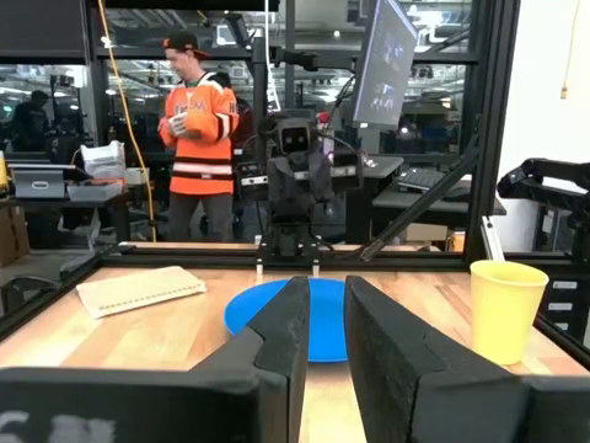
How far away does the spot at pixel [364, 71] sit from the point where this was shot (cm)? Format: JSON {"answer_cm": 111.5}
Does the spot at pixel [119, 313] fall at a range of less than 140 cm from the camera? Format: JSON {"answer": true}
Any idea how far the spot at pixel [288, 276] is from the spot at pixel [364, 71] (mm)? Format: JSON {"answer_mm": 662}
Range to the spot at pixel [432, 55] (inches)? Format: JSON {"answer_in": 125.8}
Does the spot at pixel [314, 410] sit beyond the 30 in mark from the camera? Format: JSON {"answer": false}
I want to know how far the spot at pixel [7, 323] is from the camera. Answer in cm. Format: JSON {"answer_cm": 53.0}
